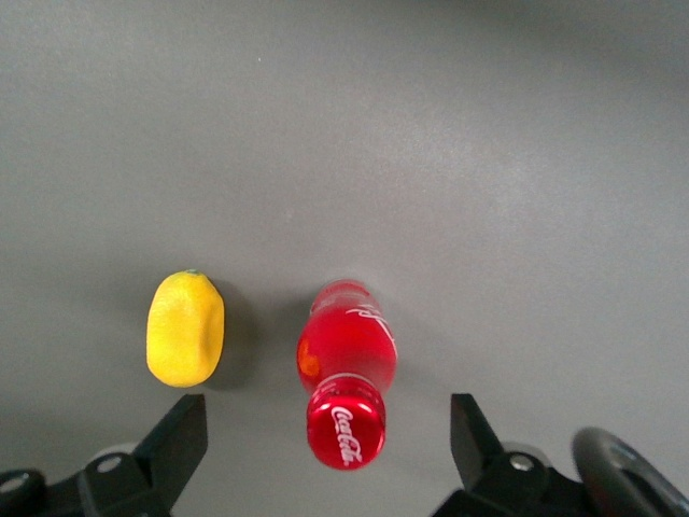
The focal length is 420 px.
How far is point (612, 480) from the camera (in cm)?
8.7
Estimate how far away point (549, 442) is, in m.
0.322
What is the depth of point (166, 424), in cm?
11.7
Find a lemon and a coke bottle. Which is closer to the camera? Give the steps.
Lemon: pixel (185, 331), depth: about 25.9 cm
Coke bottle: pixel (346, 349), depth: about 16.9 cm
Depths: 16.9 < 25.9
Answer: coke bottle
